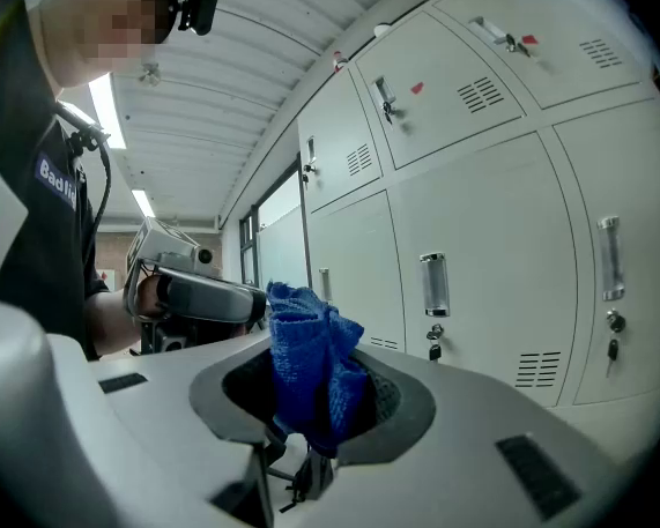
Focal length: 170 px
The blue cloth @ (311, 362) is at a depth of 8 cm.
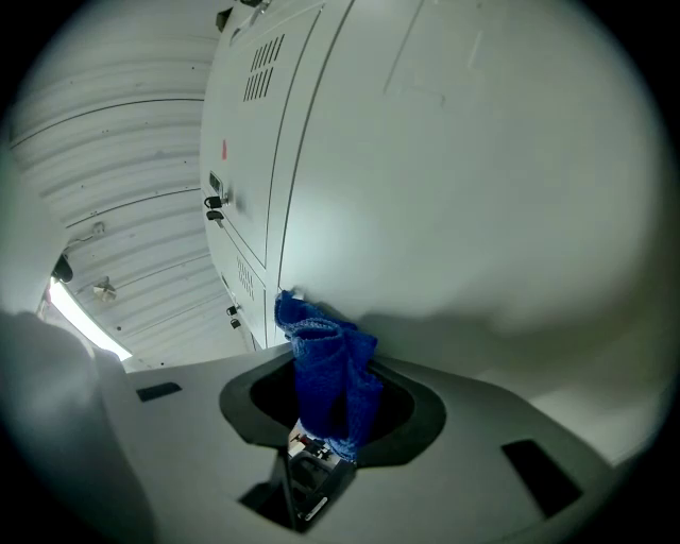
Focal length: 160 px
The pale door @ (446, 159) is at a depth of 4 cm.
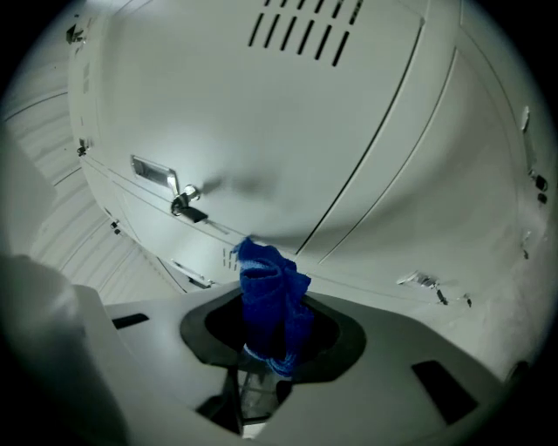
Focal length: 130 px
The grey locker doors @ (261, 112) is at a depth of 8 cm.
